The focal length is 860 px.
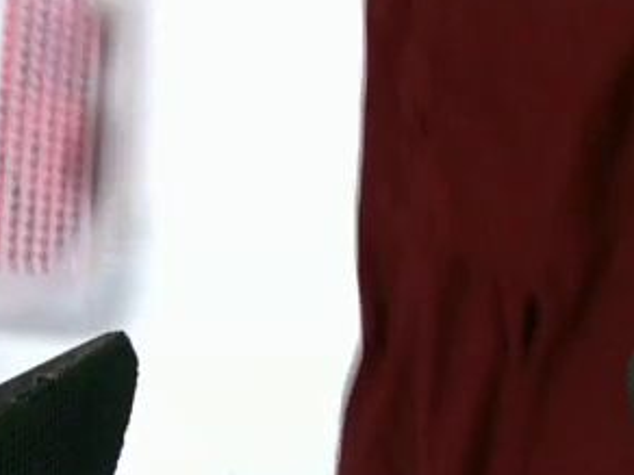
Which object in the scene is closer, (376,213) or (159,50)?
(376,213)

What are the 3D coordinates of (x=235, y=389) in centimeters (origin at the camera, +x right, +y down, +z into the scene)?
(-4.9, 9.4, 53.7)

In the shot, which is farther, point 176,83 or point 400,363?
point 176,83

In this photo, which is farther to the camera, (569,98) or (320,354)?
(320,354)

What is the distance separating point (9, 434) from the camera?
0.11m

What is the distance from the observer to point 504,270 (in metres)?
0.40

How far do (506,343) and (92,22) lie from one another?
0.41 metres

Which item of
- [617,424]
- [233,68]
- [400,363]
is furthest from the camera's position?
[233,68]

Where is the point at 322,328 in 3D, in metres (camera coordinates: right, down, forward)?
(0.004, 0.053, 0.494)

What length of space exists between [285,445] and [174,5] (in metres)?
0.31

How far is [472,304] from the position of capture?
1.368ft

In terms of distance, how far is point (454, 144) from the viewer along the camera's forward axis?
0.43m

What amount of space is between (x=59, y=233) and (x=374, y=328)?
0.28 metres

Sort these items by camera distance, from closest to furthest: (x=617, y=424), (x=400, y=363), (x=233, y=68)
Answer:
(x=617, y=424) → (x=400, y=363) → (x=233, y=68)

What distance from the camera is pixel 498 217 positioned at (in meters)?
0.41

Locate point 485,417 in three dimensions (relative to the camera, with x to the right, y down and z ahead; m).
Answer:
(0.083, 0.089, 0.412)

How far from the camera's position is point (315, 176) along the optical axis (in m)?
0.51

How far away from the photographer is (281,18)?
536 millimetres

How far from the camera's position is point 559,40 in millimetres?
393

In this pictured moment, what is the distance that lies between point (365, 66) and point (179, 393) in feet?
0.81

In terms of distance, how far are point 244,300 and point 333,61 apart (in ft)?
0.51

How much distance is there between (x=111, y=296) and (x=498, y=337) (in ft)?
1.05

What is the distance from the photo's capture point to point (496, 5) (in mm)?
418
